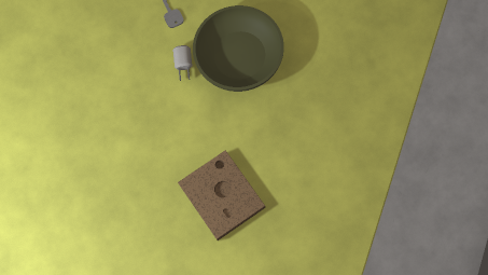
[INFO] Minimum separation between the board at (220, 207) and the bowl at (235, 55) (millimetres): 84
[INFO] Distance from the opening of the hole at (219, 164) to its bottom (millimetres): 9
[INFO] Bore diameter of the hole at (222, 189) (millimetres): 24
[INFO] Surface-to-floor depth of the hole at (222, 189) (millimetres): 7
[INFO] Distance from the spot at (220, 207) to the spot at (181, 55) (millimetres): 230
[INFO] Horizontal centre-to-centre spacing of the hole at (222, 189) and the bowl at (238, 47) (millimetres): 204
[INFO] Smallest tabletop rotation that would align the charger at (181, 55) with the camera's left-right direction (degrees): 83
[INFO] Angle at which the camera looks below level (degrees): 72
